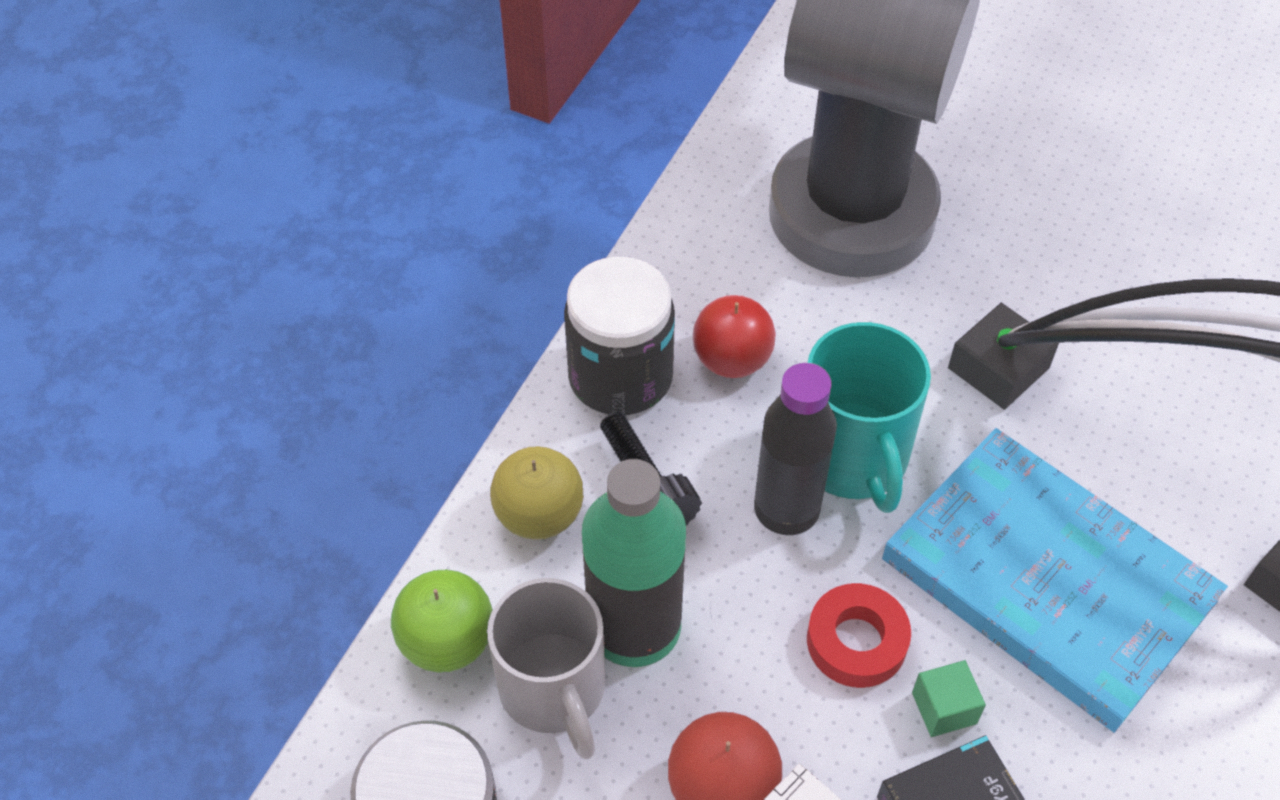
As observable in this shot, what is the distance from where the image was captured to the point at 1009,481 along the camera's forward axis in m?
1.027

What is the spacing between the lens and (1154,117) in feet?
4.129

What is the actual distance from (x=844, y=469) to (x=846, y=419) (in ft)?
0.188

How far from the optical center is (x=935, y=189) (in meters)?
1.165

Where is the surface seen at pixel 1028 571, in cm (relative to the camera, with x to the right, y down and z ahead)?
(25.5, 11.3, 98.7)

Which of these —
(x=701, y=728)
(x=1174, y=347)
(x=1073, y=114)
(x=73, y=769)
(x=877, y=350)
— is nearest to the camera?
(x=701, y=728)

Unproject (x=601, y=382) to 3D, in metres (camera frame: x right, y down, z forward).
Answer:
(-0.027, -0.012, 1.048)

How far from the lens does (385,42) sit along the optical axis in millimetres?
2290

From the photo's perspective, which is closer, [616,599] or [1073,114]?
[616,599]

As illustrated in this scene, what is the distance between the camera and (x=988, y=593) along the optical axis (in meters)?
0.978

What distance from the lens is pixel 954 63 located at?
1.023 metres

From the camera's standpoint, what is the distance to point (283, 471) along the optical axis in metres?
1.848

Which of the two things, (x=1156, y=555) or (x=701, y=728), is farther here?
(x=1156, y=555)

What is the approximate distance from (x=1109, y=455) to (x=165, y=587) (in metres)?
1.138

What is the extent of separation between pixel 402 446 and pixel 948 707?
1.071m

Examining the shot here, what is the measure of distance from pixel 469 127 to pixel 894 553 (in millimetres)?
1352

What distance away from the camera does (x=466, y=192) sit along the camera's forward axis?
2.113 m
